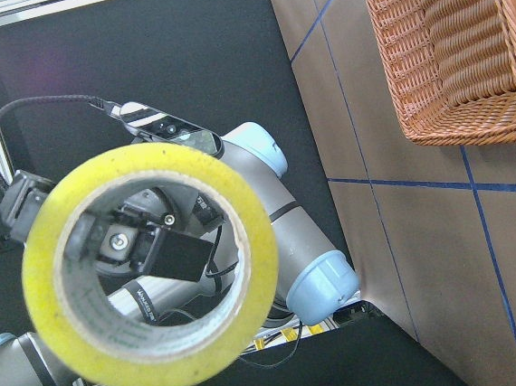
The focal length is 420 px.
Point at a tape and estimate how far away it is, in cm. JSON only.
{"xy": [115, 351], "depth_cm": 15.4}
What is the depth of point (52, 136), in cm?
128.2
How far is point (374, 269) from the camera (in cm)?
117.0
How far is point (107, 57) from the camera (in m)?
1.314
